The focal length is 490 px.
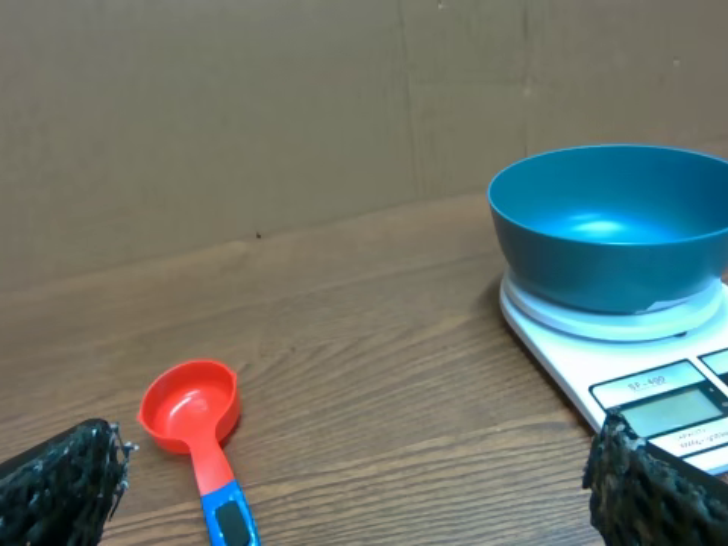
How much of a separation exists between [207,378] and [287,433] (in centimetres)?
7.1

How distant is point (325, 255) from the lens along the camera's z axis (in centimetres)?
53.7

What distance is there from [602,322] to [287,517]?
8.87 inches

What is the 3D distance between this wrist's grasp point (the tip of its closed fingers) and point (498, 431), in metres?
0.231

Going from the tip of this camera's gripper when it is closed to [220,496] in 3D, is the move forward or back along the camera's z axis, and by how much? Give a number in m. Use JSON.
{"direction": "forward", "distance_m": 0.173}

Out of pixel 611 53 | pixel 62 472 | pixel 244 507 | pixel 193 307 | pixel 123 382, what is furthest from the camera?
pixel 611 53

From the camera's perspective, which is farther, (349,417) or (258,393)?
(258,393)

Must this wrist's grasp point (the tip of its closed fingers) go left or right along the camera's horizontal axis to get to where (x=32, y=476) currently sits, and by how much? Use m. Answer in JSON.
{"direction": "left", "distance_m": 0.047}

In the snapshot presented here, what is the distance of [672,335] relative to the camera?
0.313 metres

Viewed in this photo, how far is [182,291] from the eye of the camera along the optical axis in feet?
1.683

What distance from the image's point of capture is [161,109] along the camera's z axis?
53.3cm

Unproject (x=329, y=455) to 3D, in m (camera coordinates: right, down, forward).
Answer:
(-0.021, 0.113, 0.303)

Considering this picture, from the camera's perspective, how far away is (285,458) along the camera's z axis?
0.306 metres

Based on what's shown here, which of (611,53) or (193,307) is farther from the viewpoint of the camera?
(611,53)

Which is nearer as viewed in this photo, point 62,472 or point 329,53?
point 62,472

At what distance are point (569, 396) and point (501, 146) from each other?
39.5 centimetres

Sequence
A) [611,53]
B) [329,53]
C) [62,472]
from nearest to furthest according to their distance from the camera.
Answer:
1. [62,472]
2. [329,53]
3. [611,53]

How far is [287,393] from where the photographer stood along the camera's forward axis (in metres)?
0.358

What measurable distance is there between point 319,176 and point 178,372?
12.58 inches

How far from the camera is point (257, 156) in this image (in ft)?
1.878

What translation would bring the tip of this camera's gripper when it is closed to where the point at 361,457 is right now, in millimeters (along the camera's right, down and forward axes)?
(0, 78, 203)

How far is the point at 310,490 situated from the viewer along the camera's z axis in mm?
284

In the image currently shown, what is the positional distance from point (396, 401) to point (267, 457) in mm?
91

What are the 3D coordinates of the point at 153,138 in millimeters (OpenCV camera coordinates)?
(-234, -149, 544)

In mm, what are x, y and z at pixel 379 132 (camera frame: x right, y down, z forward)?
(19, -166, 584)

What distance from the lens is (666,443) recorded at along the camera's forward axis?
0.843 feet

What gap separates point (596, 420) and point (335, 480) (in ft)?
0.499
